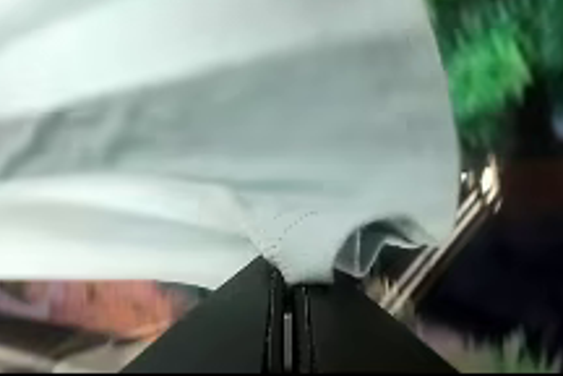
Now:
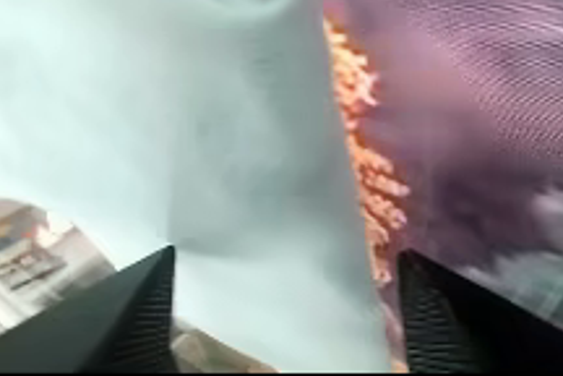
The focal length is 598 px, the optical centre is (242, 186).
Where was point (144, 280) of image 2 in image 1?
on the gripper
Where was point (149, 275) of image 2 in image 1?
on the gripper
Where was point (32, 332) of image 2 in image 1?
on the gripper
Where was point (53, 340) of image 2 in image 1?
on the gripper
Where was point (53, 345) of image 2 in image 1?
on the gripper
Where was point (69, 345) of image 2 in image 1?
on the gripper
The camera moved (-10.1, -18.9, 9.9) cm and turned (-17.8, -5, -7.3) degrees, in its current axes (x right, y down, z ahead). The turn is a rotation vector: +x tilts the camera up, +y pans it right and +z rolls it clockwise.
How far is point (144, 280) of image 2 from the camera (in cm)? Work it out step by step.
Match in image 1: it moves with the camera, so can't triangulate
Depth by eye ≈ 14.7 cm
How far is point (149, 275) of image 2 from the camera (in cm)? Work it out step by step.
Match in image 1: it moves with the camera, so can't triangulate
Depth by eye ≈ 14.9 cm
